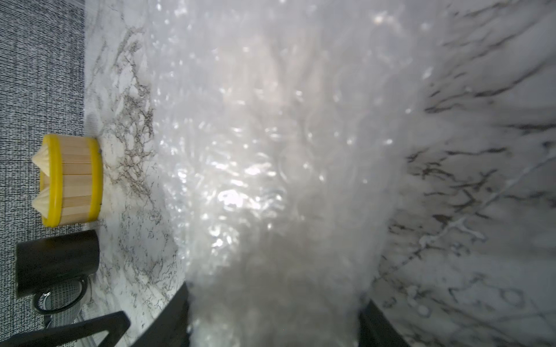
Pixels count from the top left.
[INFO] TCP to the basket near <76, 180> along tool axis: 8.9 in
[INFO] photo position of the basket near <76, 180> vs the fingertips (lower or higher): Higher
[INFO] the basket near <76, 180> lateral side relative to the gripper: Left
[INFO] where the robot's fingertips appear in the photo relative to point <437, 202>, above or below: Below
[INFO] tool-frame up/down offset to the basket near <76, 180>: 3.2 in down
